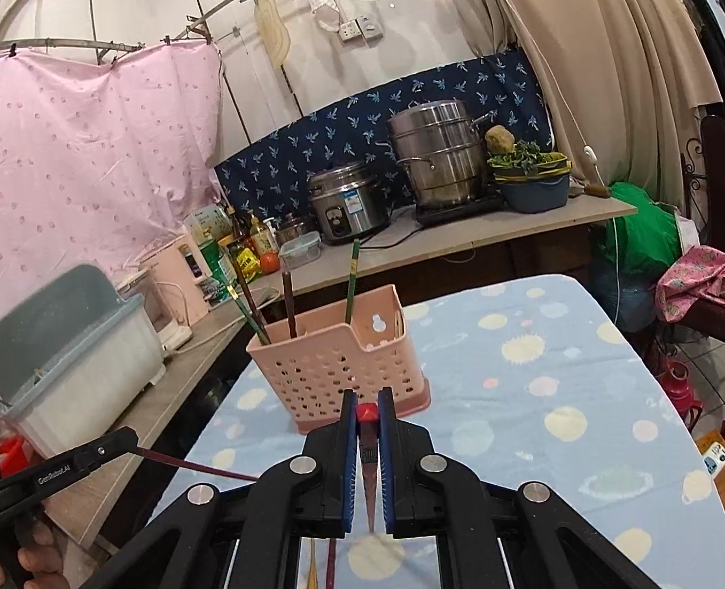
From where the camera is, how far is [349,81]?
122.7cm

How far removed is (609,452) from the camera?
0.219 meters

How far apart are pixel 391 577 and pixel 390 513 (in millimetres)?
235

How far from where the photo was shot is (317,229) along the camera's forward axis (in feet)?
4.365

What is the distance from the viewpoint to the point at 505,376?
14.76 inches

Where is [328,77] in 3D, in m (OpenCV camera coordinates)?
(-0.151, -0.959, 1.227)

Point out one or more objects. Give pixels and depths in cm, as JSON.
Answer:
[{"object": "blue spotted tablecloth", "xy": [553, 387], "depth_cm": 32.4}, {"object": "perforated pink plastic caddy", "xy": [337, 358], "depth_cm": 35.8}, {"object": "yellowish utensil", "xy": [311, 574], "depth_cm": 22.3}, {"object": "dark red chopstick", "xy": [367, 413], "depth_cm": 10.7}]

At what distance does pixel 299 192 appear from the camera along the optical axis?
1.396 metres

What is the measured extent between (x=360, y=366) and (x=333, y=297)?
25.18 inches

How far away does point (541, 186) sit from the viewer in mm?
757

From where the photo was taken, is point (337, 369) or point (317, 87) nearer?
point (337, 369)

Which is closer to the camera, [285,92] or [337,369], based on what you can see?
[337,369]

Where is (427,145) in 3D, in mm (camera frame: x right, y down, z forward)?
(186, -438, 886)

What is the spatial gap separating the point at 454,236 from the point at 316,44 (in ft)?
3.656

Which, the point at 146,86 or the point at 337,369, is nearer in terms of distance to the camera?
the point at 337,369

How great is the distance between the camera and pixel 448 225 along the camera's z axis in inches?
37.17

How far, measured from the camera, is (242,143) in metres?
1.399

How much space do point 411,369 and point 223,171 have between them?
55.02 inches
